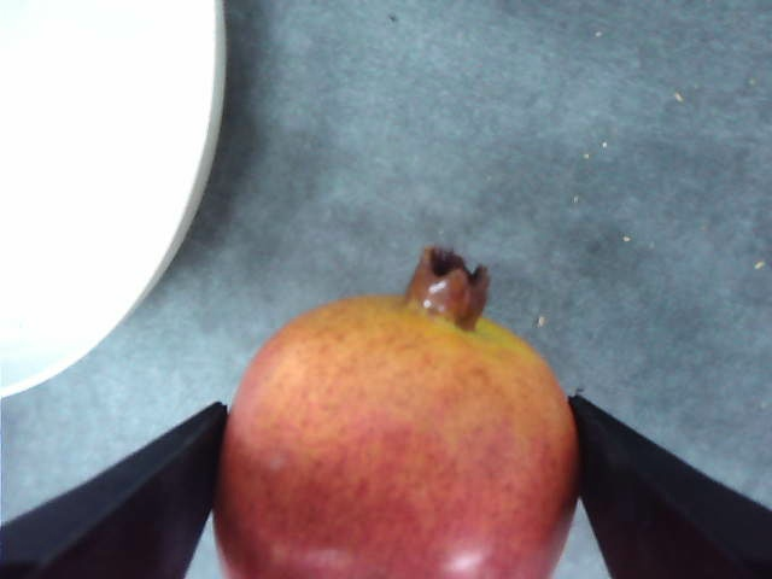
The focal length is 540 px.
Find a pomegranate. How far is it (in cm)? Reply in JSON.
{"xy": [398, 422], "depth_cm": 8.8}
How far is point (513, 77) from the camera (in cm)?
13.8
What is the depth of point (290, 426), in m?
0.091
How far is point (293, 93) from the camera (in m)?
0.150
